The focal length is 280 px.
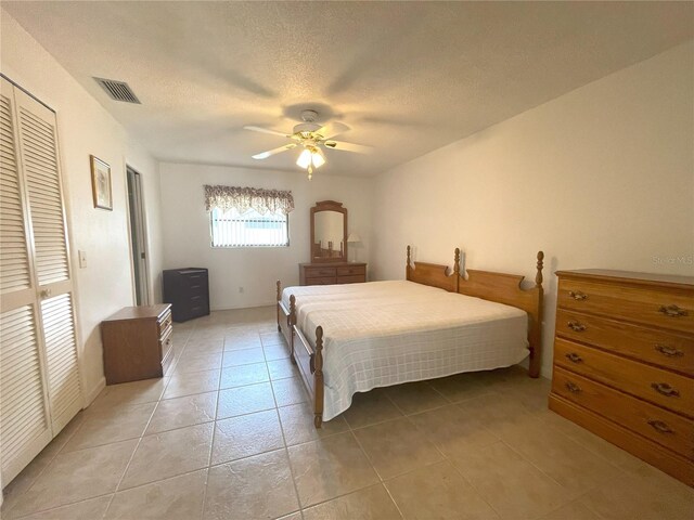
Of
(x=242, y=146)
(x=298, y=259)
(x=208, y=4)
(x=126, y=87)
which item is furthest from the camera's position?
(x=298, y=259)

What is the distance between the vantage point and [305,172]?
517cm

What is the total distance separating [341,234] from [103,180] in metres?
3.70

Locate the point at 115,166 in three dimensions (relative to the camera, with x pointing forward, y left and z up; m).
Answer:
(2.82, 2.34, 0.95)

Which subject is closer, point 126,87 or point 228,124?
point 126,87

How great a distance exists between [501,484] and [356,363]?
1.00m

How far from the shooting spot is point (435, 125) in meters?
2.98

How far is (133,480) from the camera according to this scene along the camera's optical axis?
4.86ft

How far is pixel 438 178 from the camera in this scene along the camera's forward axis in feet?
12.7

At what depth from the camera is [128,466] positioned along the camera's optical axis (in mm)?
1579

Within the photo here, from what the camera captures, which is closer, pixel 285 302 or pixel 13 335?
pixel 13 335

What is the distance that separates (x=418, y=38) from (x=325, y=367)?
2.15 m

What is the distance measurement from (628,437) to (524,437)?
560 mm

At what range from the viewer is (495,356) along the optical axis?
237 cm

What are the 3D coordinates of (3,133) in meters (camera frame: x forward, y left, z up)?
(1.45, 1.78, 0.66)

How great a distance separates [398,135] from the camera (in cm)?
329

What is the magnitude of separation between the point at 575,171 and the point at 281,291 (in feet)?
11.1

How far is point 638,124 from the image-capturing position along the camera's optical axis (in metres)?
1.95

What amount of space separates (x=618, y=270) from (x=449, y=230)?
72.4 inches

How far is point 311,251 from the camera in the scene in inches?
213

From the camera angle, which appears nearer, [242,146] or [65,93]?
[65,93]

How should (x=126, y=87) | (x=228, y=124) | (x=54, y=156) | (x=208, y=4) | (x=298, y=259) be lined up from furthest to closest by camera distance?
(x=298, y=259)
(x=228, y=124)
(x=126, y=87)
(x=54, y=156)
(x=208, y=4)

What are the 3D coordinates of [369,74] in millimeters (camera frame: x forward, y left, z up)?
(2012, -160, 1341)
